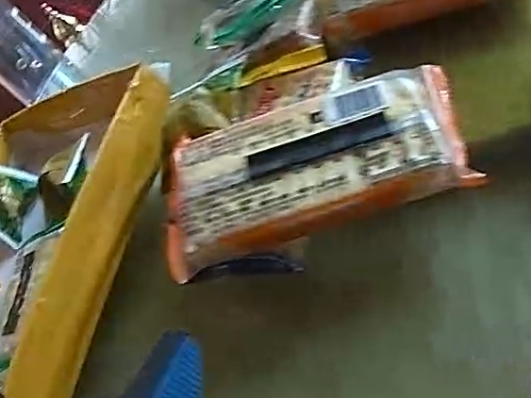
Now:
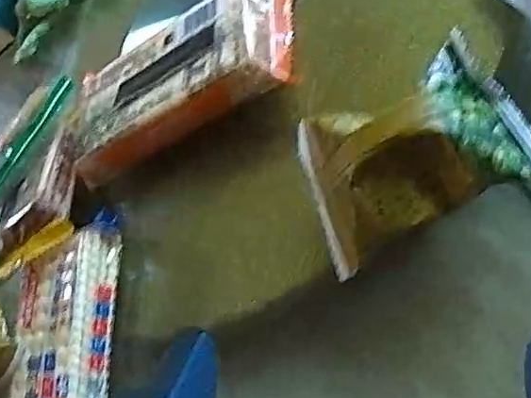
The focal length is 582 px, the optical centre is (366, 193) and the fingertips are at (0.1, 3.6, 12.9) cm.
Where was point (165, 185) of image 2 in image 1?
[404, 50]
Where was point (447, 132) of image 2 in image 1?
out of view
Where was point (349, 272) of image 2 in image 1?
out of view
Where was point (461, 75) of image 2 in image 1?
out of view
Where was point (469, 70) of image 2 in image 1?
out of view
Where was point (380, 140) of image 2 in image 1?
out of view
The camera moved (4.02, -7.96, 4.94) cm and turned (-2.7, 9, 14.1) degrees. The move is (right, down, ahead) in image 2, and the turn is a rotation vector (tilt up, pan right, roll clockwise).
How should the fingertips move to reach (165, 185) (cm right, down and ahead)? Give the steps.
Match in image 1: (404, 50)
Lens distortion: small
Corrected for the turn = (404, 50) rotated by (2.7, -9, -14.1) degrees = (273, 26)
Disparity in y = 26 - 185 = -159 px
Pixels from centre = 26 - 193 = -167 px
Depth = (focal length * move down - pixels from centre * move ahead) / disparity = (582 * (-7.96) - (-167) * 4.94) / (-159) = (-4632.72 - (-824.98)) / (-159) = -3807.74 / (-159) = 23.9 cm
Right of the camera: about -8.6 cm
Down from the camera: about -0.4 cm
Offset = (right, down, depth) - fingertips = (-8.6, -0.4, 23.9) - (0.1, 3.6, 12.9) = (-8.7, -4.0, 11.0) cm
Would the fingertips close on that exact spot? no
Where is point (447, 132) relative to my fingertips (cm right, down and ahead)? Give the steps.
Match in image 1: out of view, so can't triangulate
Depth: about 15.1 cm
Right of the camera = (x - centre x) * depth / focal length = (447 - 366) * 15.1 / 582 = 2.1 cm
Down from the camera = (y - centre y) * depth / focal length = (132 - 193) * 15.1 / 582 = -1.6 cm
Offset = (right, down, depth) - fingertips = (2.1, -1.6, 15.1) - (0.1, 3.6, 12.9) = (2.0, -5.2, 2.2) cm
Would the fingertips close on that exact spot? no
